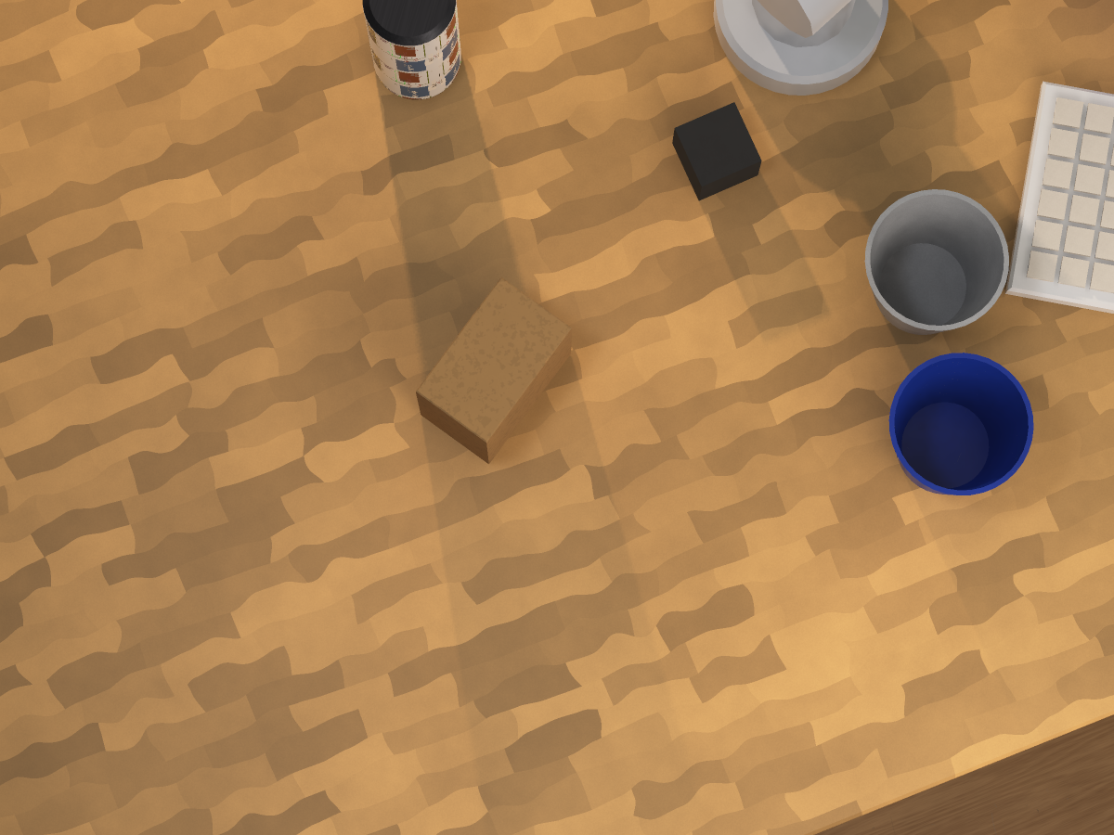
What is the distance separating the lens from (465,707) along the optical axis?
82.02 inches

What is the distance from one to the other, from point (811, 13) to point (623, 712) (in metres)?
0.427

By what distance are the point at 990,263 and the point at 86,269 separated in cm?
53.6

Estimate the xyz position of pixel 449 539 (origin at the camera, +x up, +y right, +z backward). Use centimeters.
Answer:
(-7.2, -6.3, -209.9)

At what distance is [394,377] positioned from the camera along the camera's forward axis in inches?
83.22

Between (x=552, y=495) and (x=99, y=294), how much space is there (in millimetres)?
296

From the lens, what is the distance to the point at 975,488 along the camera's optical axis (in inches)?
79.72

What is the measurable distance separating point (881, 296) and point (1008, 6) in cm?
22.8

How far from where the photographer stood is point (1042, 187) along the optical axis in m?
2.119

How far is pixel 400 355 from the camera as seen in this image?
2.116m

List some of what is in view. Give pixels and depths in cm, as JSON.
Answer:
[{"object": "block", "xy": [717, 151], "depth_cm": 209.6}, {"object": "cup", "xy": [960, 424], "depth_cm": 210.6}]

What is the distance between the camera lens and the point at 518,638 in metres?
2.090

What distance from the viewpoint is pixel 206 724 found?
2081 mm

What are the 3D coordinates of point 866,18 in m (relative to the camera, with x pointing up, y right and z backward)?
(0.237, 0.184, -2.113)

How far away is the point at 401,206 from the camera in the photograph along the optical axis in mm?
2130
